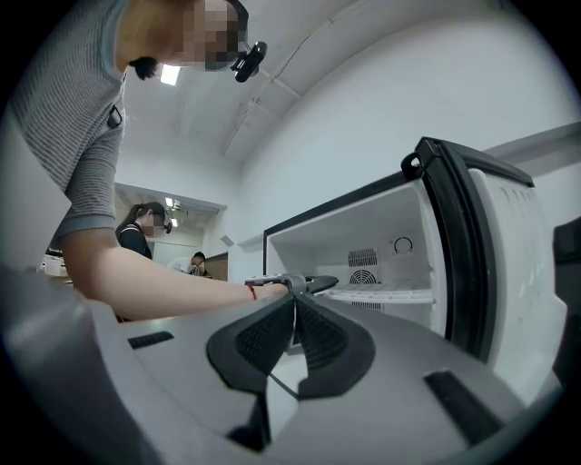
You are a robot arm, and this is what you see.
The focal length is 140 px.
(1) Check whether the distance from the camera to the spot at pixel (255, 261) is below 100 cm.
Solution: no
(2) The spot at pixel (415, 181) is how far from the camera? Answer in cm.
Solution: 14.0
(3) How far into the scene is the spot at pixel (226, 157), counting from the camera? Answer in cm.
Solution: 235.3
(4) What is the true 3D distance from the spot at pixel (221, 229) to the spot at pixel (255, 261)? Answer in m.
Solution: 1.016
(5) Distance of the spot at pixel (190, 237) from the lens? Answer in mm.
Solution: 5025
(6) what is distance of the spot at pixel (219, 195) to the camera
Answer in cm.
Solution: 215.2
